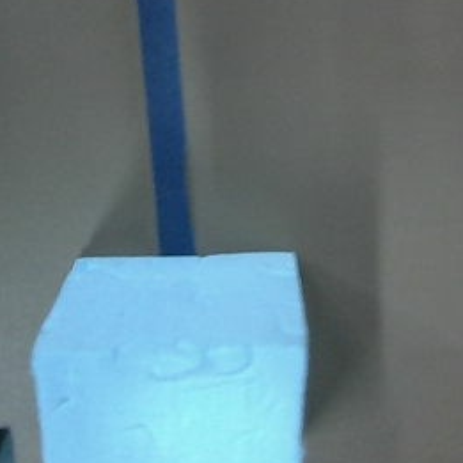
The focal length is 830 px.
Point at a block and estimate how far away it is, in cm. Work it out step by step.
Position in the image: (169, 359)
Edge pixels: (40, 413), (302, 411)
Span in pixels = √((302 - 40)² + (413 - 411)²) = 262 px
True span ≈ 5.7 cm
Distance = focal length × true span / span in pixels = 830 × 5.7 / 262 = 18.1 cm
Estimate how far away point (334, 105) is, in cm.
21.9
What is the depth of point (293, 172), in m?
0.224
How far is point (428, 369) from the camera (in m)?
0.234
